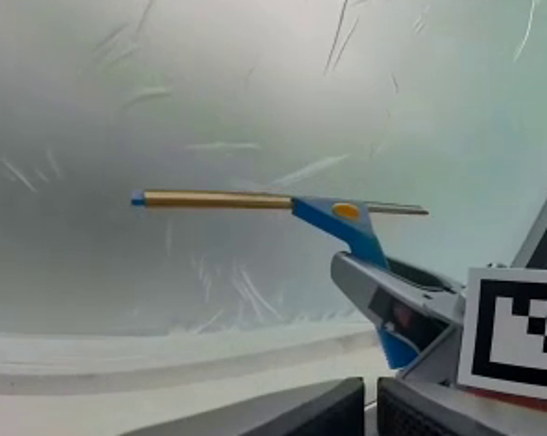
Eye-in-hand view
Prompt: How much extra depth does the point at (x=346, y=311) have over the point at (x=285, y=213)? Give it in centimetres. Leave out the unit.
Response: 11.9

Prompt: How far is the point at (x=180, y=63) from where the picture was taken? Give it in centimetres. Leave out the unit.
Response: 19.2

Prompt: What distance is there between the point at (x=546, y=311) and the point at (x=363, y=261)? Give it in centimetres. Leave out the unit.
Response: 14.1

